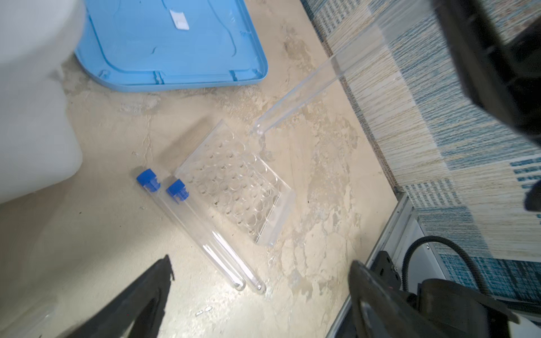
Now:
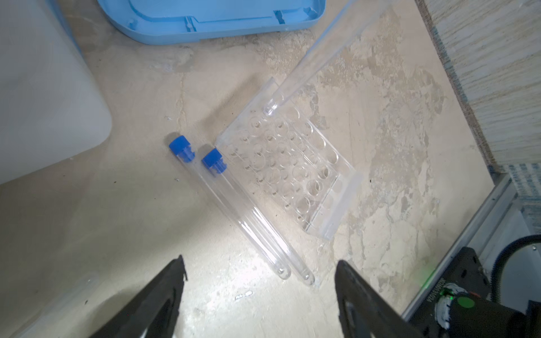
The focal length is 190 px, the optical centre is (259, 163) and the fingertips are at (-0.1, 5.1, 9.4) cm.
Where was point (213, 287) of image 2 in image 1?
[175, 306]
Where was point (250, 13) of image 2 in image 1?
[209, 71]
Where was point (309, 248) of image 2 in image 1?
[261, 262]
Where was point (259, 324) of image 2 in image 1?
[218, 336]
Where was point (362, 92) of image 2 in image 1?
[298, 133]
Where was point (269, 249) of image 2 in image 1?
[226, 265]
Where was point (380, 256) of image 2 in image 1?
[319, 263]
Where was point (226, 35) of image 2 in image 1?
[190, 87]
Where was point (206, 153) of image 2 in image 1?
[171, 184]
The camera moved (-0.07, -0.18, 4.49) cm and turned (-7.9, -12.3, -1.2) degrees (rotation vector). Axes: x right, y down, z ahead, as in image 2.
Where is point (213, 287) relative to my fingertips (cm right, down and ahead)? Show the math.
Same point in image 1: (175, 306)
Lens distortion: small
Without the rotation = (175, 306) rotated by (7.9, 12.3, 1.2) degrees = (223, 260)
Disparity in y = 260 - 287 = -27 px
Pixels from centre = 260 - 163 = 97 px
Depth = (focal length · move down - pixels from centre · move ahead) / disparity = (190 · (-0.18) - 97 · 4.49) / (-27) = (-34.2 - 435.53) / (-27) = -469.73 / (-27) = 17.4 cm
Right of the camera ≈ -4.2 cm
Down from the camera ≈ 10.7 cm
Offset = (right, down, depth) - fingertips = (-4.2, 10.7, 17.4) - (-0.1, 5.1, 9.4) = (-4.1, 5.6, 8.0) cm
Would closing now pinch that exact spot? no
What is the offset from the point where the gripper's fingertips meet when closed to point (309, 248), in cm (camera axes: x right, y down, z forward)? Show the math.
Same point in image 1: (261, 262)
Lens distortion: small, but non-square pixels can throw off triangulation
Estimated depth ≈ 20.5 cm
Right of the camera ≈ 5.4 cm
Down from the camera ≈ 8.7 cm
Offset = (right, down, depth) - fingertips = (5.4, 8.7, 20.5) - (-0.1, 5.1, 9.4) = (5.5, 3.6, 11.1) cm
Would closing now pinch that exact spot? no
